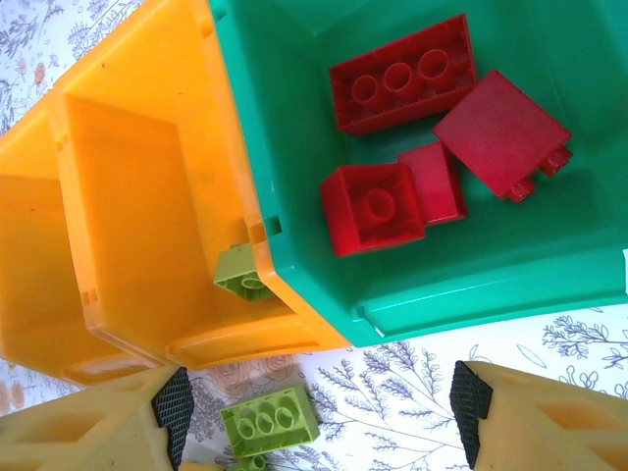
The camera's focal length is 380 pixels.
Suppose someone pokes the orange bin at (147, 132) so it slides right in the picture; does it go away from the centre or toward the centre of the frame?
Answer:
Toward the centre.
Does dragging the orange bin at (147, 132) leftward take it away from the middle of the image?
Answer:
Yes.
